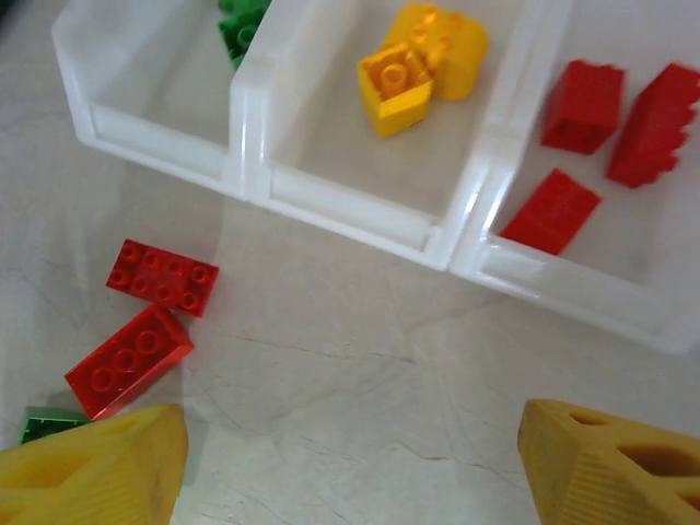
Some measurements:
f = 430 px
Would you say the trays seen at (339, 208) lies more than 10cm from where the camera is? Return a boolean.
True
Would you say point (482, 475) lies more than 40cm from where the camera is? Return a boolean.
False
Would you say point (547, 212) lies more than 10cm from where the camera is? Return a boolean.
True
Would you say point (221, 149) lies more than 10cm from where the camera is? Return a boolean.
True
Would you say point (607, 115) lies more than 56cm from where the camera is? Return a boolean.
False
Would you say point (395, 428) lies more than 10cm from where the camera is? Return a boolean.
True
